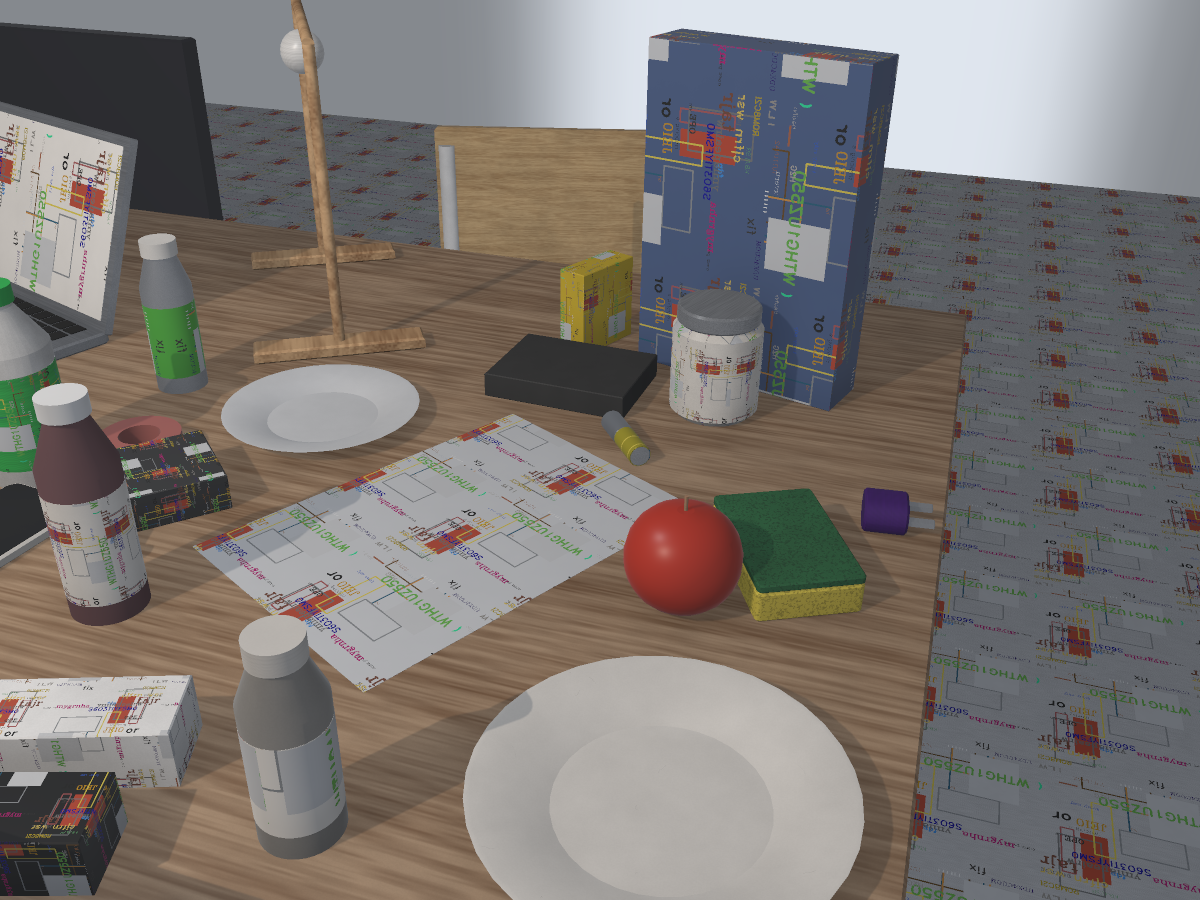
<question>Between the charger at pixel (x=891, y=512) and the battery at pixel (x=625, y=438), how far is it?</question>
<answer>About 0.220 m</answer>
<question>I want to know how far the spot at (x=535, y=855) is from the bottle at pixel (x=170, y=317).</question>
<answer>About 0.620 m</answer>
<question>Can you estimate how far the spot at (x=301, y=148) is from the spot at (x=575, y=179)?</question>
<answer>About 3.503 m</answer>
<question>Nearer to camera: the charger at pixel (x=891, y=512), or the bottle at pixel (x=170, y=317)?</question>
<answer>The charger</answer>
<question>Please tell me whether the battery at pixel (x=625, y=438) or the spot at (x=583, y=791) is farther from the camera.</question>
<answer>The battery at pixel (x=625, y=438)</answer>
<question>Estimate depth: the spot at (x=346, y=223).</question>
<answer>About 4.181 m</answer>
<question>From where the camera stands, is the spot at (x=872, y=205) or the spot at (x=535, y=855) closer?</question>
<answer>The spot at (x=535, y=855)</answer>
